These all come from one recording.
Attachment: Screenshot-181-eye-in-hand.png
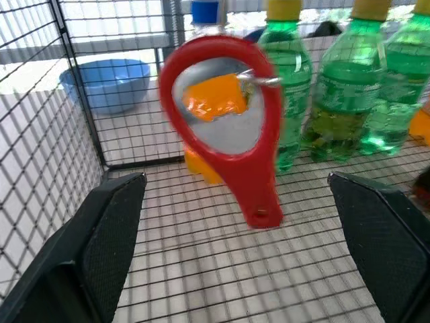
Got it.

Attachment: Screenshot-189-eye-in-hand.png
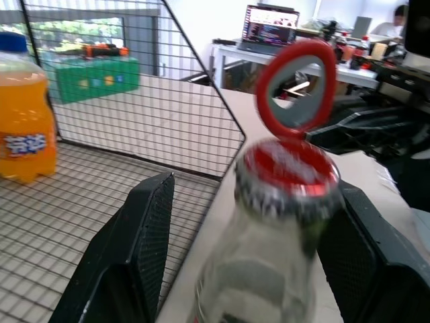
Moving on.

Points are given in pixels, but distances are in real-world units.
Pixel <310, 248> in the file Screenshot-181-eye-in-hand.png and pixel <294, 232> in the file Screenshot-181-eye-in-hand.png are 19 millimeters apart.
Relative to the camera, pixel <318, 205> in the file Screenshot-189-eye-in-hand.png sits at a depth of 70 millimeters.
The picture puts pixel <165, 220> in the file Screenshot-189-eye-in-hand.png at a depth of 84 millimeters.
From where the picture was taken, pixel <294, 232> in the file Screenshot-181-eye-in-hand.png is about 227 millimeters away.
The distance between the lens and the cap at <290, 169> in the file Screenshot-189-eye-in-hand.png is 74 millimeters.
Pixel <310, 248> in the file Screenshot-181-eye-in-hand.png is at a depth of 213 millimeters.
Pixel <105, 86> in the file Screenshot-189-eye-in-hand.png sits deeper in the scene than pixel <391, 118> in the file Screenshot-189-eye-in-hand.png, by 420 millimeters.
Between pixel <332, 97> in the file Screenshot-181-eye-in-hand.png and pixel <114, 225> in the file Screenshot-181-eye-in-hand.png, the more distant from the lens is pixel <332, 97> in the file Screenshot-181-eye-in-hand.png.
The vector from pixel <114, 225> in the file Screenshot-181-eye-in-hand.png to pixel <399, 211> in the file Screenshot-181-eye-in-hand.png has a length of 75 millimeters.
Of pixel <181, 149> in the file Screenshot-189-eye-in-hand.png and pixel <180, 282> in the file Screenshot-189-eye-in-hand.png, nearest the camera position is pixel <180, 282> in the file Screenshot-189-eye-in-hand.png.
